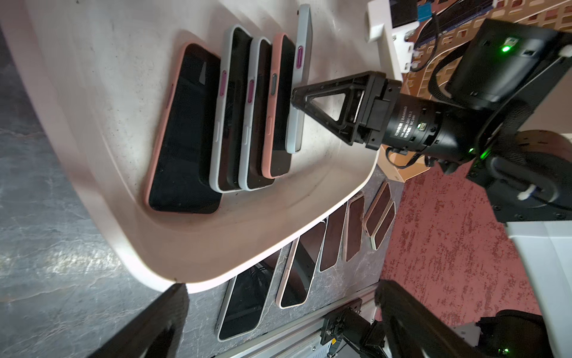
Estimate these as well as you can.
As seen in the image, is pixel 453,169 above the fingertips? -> Yes.
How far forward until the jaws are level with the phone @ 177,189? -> Approx. 104 millimetres.
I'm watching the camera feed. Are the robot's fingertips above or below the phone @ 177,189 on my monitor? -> Below.
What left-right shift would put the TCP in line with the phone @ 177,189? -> 102 millimetres left.
